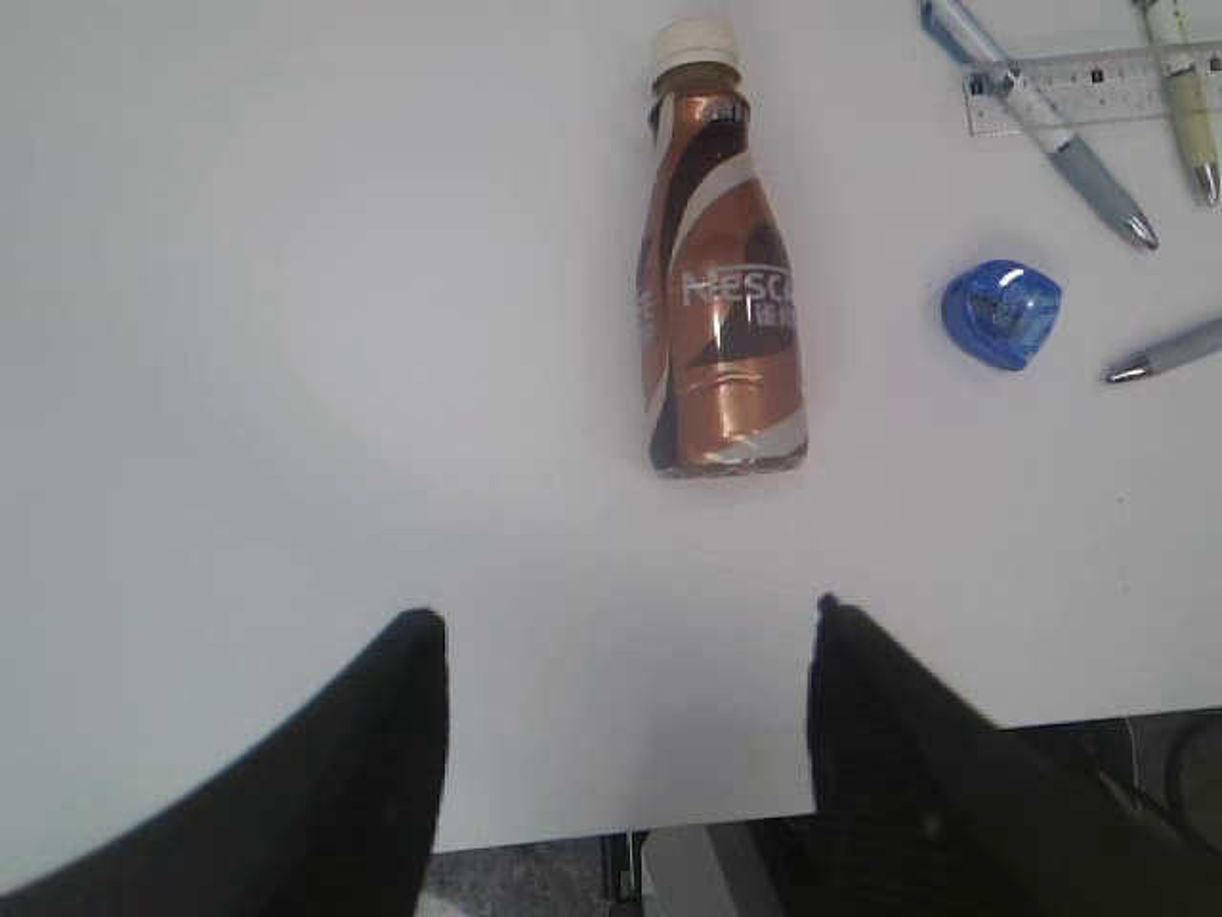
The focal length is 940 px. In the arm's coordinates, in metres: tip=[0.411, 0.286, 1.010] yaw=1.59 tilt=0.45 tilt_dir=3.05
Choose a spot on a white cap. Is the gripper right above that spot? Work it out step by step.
White cap: at (701, 39)
Where the gripper would land: (587, 556)
Error right in the image ≈ 0.039 m
Error up in the image ≈ 0.187 m
Image right, in the arm's axes = (cos(yaw), sin(yaw)) = (cos(1.59), sin(1.59)) = (-0.019, 1.000)
Image up, in the arm's axes = (-sin(yaw), cos(yaw)) = (-1.000, -0.019)
Move = error right × image right + error up × image up = 0.039 × (-0.019, 1.000) + 0.187 × (-1.000, -0.019) = (-0.188, 0.035) m
Goal = tip + move = (0.411, 0.286) + (-0.188, 0.035) = (0.223, 0.321) m
Distance to move = √((-0.188)² + 0.035²) = 0.191 m
Lined up (within 0.02 m)? 0.191 ≥ 0.02, so no
